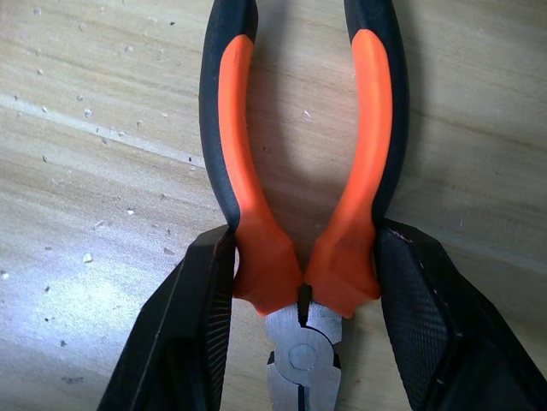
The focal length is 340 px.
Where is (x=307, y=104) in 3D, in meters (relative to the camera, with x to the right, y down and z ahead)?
(0.012, -0.031, 0.105)

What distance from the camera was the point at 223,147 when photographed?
3.51 inches

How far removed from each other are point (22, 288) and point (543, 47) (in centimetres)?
18.7

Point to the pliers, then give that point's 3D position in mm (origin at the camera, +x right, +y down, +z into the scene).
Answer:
(264, 253), at (-1, 13, 89)

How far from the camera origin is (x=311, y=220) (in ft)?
0.344

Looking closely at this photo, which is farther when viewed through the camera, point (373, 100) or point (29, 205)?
point (29, 205)

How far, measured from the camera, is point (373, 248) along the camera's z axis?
8.9 centimetres

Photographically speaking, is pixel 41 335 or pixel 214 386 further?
pixel 41 335

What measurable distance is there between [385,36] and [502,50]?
4.7 cm

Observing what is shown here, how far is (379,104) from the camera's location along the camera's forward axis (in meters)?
0.087

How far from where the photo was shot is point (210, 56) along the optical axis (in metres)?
0.090

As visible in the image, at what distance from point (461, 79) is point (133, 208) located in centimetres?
11.4

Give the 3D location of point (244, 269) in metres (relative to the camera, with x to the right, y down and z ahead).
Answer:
(-0.006, 0.017, 0.090)

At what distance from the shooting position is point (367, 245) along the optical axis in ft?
0.289

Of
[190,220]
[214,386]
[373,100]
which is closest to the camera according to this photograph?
[214,386]

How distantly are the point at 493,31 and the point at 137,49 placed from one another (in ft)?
0.379

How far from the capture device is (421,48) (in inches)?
4.15

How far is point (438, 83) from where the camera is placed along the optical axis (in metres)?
0.106
